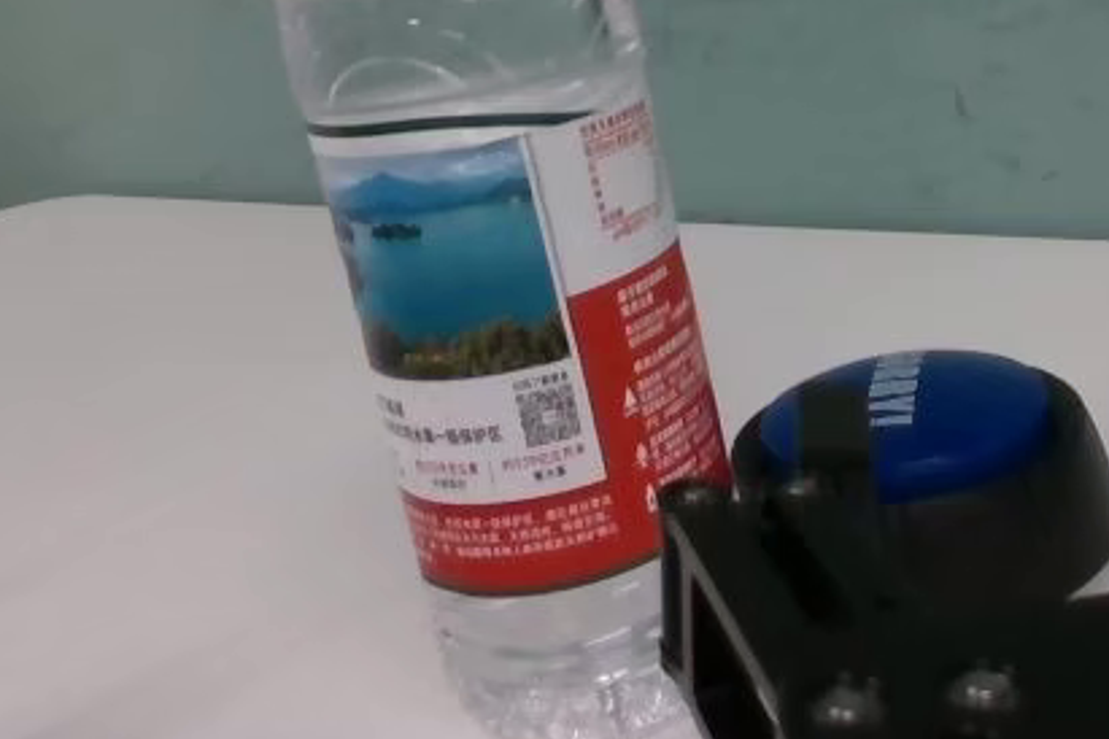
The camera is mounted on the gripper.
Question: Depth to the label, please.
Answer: Around 0.281 m.

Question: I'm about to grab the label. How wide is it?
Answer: Close to 0.059 m.

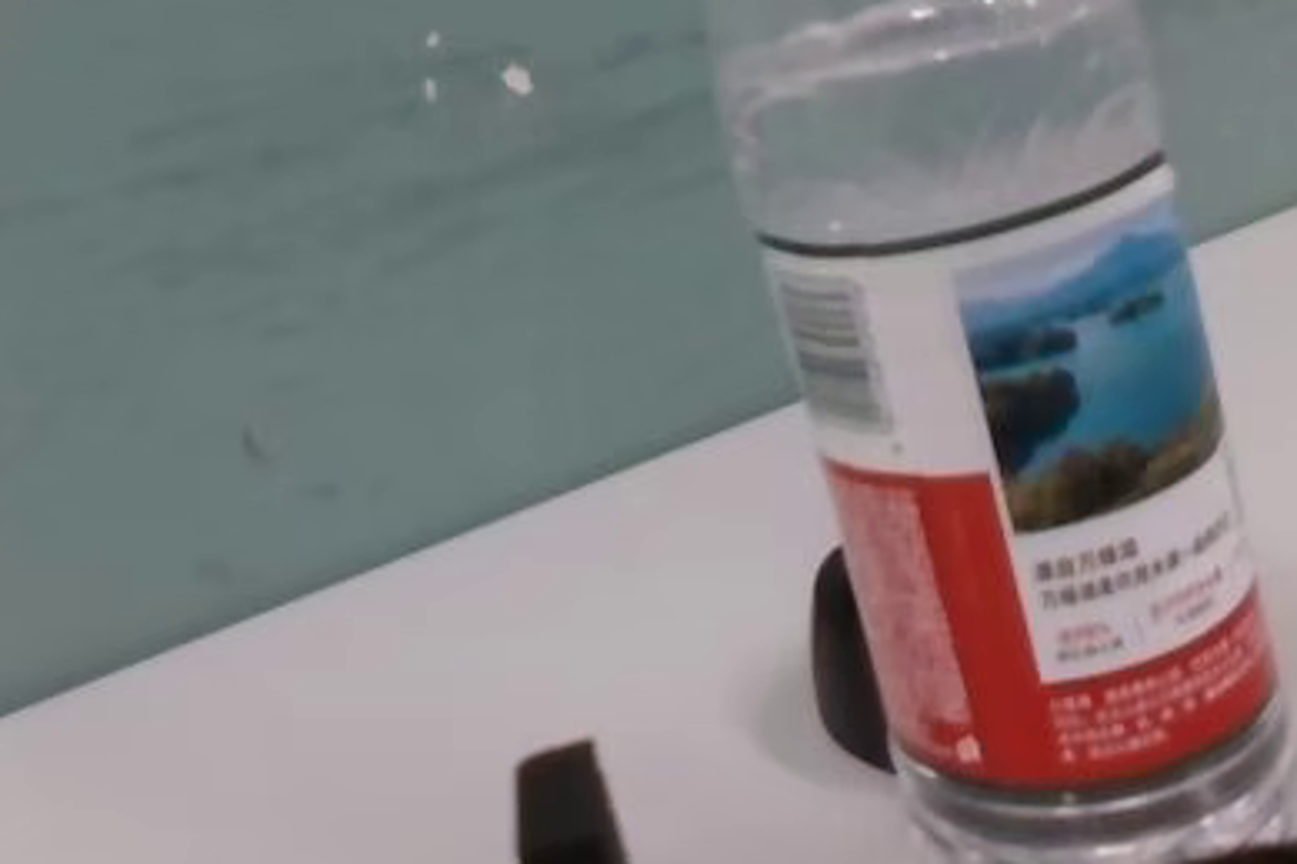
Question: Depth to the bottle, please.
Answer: Around 0.279 m.

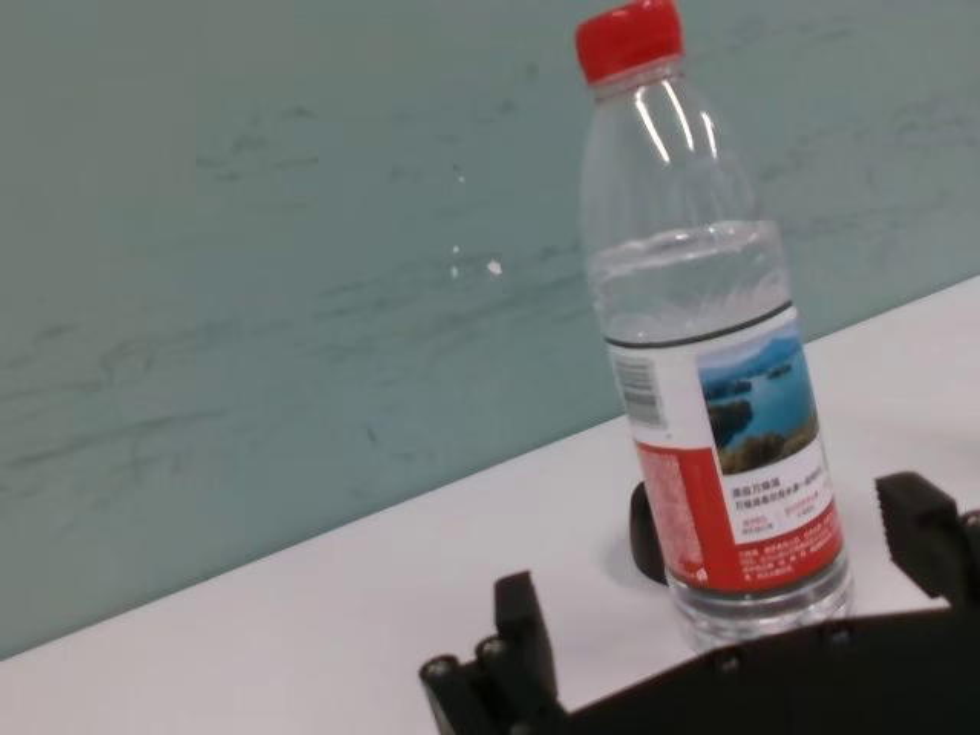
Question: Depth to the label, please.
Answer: Around 0.288 m.

